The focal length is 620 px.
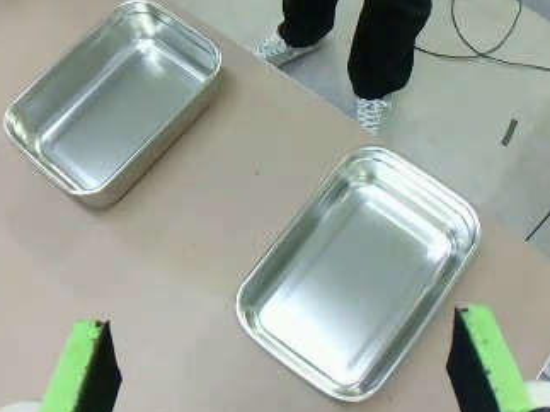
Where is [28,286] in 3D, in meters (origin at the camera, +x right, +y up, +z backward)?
(-0.215, -0.073, -0.508)

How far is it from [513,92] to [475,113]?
140 mm

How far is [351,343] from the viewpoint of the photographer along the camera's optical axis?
495 millimetres

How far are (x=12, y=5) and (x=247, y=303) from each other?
0.43 m

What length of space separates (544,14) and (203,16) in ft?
3.40

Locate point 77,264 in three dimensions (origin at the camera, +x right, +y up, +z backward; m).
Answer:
(-0.171, -0.053, -0.515)

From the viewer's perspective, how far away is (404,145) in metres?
1.55

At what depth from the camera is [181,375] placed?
0.48m

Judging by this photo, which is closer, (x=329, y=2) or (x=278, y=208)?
(x=278, y=208)

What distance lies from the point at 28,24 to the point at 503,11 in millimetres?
1503

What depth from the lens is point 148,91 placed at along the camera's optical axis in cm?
57.8

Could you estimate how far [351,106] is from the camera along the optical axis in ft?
5.17

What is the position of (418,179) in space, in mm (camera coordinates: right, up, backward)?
(115, 20, -484)

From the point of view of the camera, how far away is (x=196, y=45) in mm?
545

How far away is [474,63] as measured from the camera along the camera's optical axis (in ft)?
5.36

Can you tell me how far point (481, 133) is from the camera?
1.56 m

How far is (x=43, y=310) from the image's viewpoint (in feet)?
1.64

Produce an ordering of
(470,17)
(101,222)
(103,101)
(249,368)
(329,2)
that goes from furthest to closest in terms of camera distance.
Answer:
1. (470,17)
2. (329,2)
3. (103,101)
4. (101,222)
5. (249,368)

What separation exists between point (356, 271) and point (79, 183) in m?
0.26

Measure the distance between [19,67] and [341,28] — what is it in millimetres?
1228

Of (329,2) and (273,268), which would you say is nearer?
(273,268)

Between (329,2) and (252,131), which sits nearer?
(252,131)

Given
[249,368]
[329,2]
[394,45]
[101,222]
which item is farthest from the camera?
[329,2]
